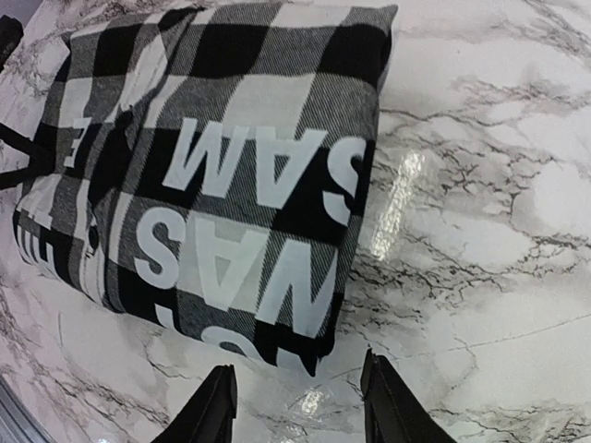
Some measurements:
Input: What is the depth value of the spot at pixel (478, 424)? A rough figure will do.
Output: 127mm
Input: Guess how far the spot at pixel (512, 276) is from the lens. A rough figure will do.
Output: 138mm
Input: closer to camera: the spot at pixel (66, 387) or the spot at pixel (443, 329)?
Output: the spot at pixel (443, 329)
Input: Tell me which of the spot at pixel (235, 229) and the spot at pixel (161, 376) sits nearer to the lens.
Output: the spot at pixel (235, 229)
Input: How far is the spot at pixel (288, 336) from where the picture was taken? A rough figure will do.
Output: 123mm
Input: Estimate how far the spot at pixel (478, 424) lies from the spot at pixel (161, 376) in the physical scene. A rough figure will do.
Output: 192mm
